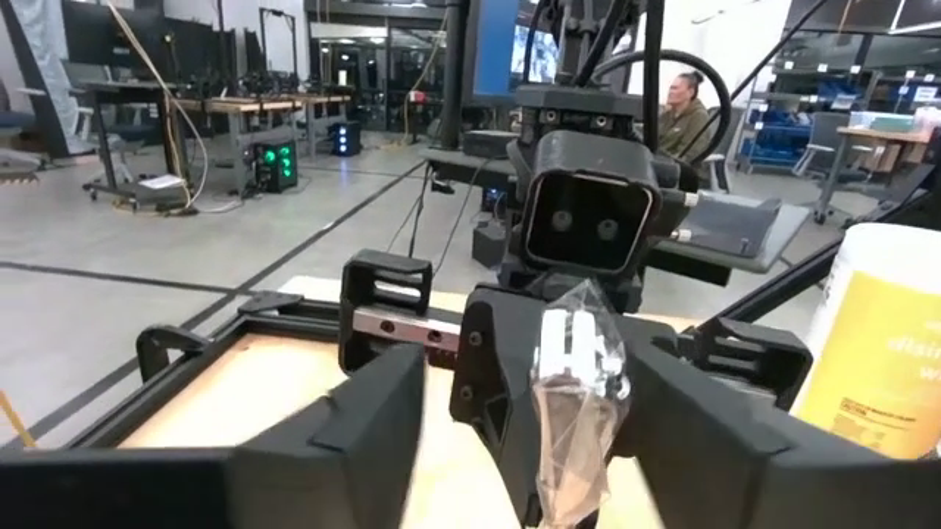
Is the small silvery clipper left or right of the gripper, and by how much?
Right: 0.008m
